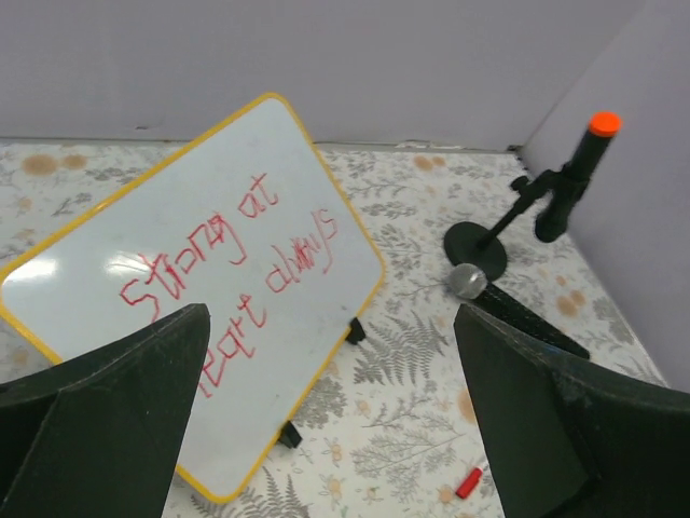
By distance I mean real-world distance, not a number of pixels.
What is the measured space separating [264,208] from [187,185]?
87 millimetres

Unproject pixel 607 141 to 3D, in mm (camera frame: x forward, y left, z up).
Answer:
(497, -322, 144)

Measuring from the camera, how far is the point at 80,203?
54.0cm

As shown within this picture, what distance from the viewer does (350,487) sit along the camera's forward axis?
17.72 inches

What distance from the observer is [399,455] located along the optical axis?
48.4 cm

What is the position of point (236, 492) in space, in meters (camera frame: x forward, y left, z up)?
(0.393, 0.094, -0.215)

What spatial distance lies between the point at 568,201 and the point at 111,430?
0.633 m

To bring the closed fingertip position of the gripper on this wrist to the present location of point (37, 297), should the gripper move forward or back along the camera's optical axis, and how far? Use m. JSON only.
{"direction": "forward", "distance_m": 0.153}

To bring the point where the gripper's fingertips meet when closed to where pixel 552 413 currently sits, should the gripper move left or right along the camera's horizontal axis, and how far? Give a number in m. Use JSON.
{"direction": "right", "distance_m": 0.045}

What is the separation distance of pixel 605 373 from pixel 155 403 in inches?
4.19

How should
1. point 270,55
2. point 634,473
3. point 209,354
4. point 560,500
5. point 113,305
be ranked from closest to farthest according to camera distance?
point 634,473 < point 560,500 < point 113,305 < point 209,354 < point 270,55

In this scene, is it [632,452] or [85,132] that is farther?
[85,132]

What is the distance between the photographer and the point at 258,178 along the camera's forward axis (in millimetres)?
450

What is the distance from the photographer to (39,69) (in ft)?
1.710

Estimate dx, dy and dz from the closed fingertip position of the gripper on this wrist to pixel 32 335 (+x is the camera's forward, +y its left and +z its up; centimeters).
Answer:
(14.8, 21.4, -3.3)

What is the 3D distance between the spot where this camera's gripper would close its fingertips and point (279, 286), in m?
0.312

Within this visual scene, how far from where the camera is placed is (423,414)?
20.46 inches

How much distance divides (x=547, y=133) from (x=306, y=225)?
0.667 m

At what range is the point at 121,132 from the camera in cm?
62.7

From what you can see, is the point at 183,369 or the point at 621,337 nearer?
the point at 183,369

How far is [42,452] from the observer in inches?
2.67

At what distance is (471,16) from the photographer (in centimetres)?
64.1

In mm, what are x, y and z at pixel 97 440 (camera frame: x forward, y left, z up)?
(83, 47, -35)

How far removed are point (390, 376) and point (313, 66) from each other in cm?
46.2

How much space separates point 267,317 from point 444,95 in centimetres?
55.4

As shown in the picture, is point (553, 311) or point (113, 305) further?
point (553, 311)

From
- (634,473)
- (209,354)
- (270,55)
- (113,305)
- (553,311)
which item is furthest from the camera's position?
(553,311)
